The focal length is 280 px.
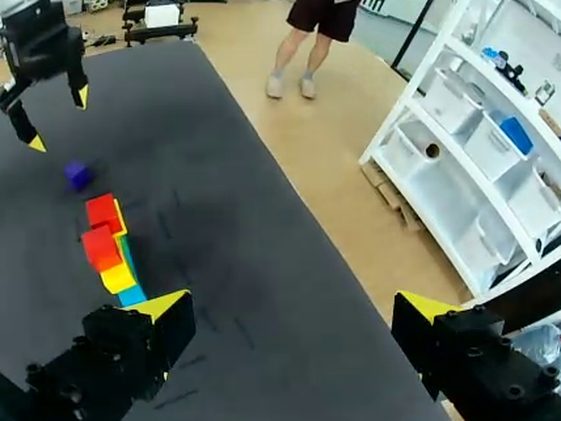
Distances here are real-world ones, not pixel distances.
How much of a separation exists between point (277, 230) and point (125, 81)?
486mm

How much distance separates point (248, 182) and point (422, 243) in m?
1.363

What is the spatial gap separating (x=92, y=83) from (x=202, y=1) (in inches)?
125.99

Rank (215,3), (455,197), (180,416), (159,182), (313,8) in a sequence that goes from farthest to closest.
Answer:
(215,3) > (455,197) > (313,8) > (159,182) > (180,416)

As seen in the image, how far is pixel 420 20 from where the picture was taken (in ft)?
7.280

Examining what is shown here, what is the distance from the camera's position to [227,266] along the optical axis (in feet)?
1.184

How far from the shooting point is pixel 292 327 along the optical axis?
33.7 cm

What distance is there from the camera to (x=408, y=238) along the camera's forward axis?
145.8cm

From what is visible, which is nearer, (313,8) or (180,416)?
(180,416)

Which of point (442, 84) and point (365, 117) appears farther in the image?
point (365, 117)

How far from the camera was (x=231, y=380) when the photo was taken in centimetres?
28.0

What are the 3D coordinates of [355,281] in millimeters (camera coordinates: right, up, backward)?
(111, -107, -396)

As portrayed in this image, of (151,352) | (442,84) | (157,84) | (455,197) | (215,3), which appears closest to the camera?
(151,352)

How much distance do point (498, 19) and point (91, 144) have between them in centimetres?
190.5

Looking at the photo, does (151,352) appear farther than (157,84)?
No

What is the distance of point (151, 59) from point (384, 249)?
1327 mm

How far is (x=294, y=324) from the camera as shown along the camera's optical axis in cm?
33.9

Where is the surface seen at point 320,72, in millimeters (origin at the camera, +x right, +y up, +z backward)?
(342, 1233, -2248)

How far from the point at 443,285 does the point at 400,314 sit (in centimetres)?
155.7

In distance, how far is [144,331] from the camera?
0.072 meters

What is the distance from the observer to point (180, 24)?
1.848 meters

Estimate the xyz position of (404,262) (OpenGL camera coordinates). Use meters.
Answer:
(0.653, -0.286, -1.355)

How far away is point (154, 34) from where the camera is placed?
1728 mm
